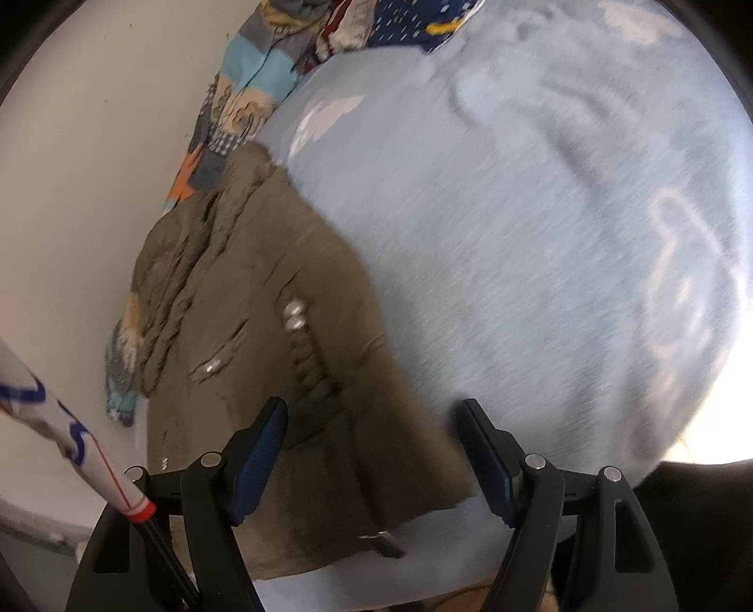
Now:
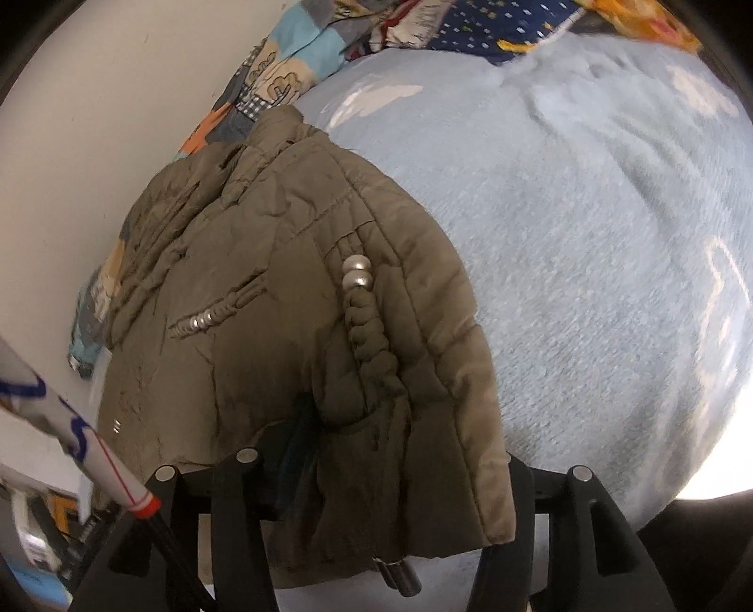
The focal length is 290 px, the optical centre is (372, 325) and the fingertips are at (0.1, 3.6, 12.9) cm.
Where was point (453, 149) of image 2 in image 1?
[385, 165]
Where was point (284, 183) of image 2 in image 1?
[249, 238]
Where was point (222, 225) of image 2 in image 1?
[215, 275]
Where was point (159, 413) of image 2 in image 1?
[196, 446]
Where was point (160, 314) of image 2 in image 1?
[181, 361]
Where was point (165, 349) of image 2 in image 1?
[191, 392]
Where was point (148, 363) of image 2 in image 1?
[180, 405]
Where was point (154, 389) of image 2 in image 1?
[188, 427]
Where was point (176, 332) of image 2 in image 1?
[197, 376]
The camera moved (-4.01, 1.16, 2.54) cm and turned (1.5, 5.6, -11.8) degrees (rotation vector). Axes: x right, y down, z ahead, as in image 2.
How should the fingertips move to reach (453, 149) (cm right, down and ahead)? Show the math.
In image 1: (385, 165)
Lens distortion: too large to triangulate
Estimated depth ≈ 16.2 cm
Right of the camera ≈ 5.4 cm
Down from the camera ≈ -11.7 cm
Offset = (right, down, depth) − fingertips = (5.4, -11.7, 16.2) − (0.1, 3.6, 12.9) = (5.3, -15.3, 3.3) cm
Between the fingers? no
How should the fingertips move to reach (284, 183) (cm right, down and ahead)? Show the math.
In image 1: (249, 238)
Lens distortion: large, but it mostly cancels out here
Corrected for the turn = (249, 238) rotated by (-1.5, -5.6, 11.8) degrees = (236, 215)
Shift in x = 236 − 284 = -48 px
Pixels from centre = 236 − 372 = -136 px
Depth = (focal length × move right − pixels from centre × move ahead) ÷ shift = (290 × (-4.01) − (-136) × 2.54) ÷ (-48) = (-1162.9 − (-345.44)) ÷ (-48) = -817.46 ÷ (-48) = 17.0 cm
Right of the camera ≈ -5.8 cm
Down from the camera ≈ -9.4 cm
Offset = (right, down, depth) − fingertips = (-5.8, -9.4, 17.0) − (0.1, 3.6, 12.9) = (-5.9, -13.0, 4.1) cm
Between the fingers? no
